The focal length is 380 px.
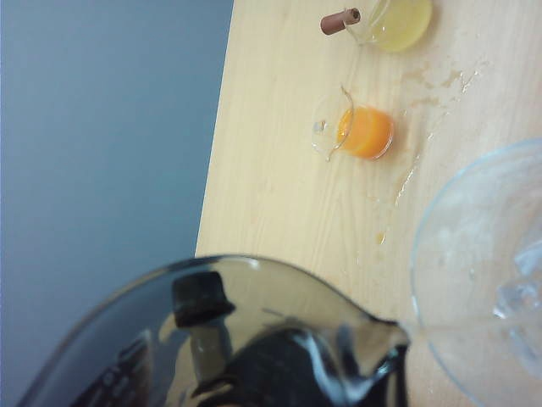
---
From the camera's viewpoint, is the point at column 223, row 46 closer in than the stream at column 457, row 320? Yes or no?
no
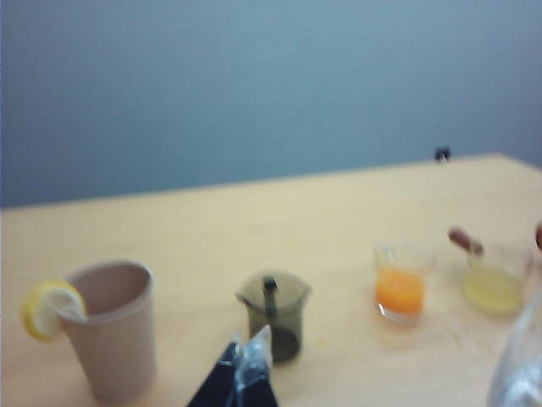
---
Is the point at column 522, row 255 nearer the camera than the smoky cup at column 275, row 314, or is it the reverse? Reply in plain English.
The nearer one is the smoky cup at column 275, row 314.
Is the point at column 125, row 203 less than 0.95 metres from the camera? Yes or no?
yes
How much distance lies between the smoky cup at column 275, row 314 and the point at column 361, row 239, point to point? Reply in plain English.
Looks like 0.265 metres.
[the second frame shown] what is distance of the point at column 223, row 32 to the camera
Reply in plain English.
It's about 1.285 metres away.
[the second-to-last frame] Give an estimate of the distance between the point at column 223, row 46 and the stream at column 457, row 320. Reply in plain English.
Just about 0.611 metres.
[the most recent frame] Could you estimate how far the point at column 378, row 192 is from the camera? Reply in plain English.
0.717 metres, roughly.
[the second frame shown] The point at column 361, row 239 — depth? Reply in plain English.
0.556 metres from the camera.
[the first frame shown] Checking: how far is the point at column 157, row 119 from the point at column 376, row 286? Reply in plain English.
Around 0.477 metres.
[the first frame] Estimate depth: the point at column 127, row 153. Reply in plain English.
The point at column 127, row 153 sits about 0.643 metres away.
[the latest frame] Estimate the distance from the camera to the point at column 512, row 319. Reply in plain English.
Somewhere near 0.404 metres.
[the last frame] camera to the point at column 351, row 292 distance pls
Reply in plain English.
It's 0.444 metres away.
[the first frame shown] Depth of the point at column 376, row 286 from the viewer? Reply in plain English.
The camera is 0.367 metres from the point at column 376, row 286.
